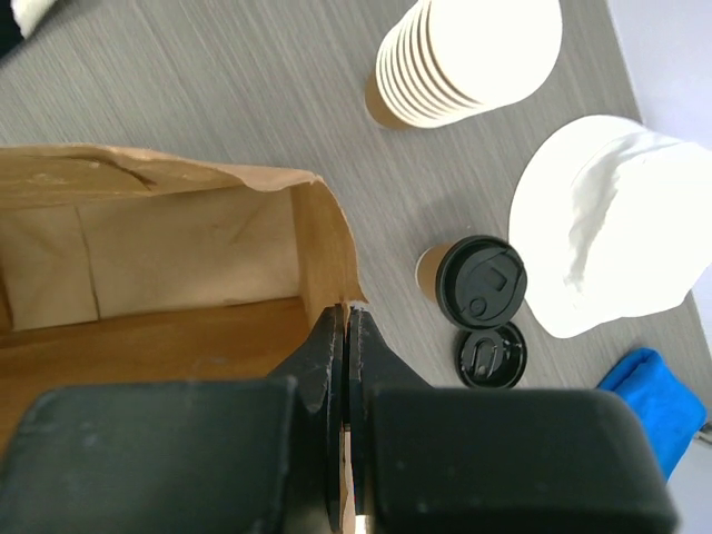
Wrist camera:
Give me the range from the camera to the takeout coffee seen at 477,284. 381 mm from the camera.
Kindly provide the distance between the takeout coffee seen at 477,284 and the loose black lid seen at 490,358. Somewhere around 162 mm.
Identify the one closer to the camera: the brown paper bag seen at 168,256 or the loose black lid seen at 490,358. The nearer one is the brown paper bag.
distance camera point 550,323 Maybe 519 mm.
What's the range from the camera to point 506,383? 497 mm, roughly.
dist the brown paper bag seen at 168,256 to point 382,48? Best guess: 256 mm.
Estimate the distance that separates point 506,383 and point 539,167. ~249 mm
